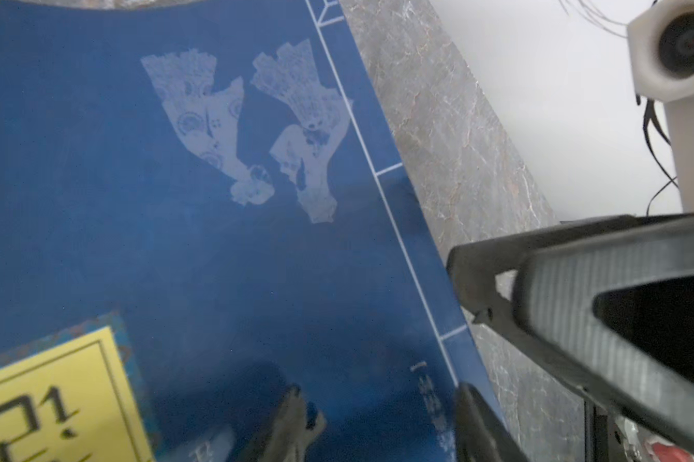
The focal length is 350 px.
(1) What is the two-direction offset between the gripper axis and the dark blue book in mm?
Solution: 60 to the left / 33 up
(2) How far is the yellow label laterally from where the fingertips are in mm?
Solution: 72 to the left
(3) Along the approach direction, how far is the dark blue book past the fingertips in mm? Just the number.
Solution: 20
